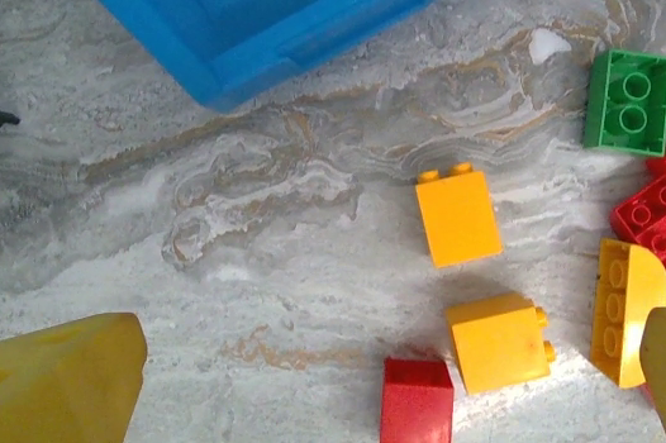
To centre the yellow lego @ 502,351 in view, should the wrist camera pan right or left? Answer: right
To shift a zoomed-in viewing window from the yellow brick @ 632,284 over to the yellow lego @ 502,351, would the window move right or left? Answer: left
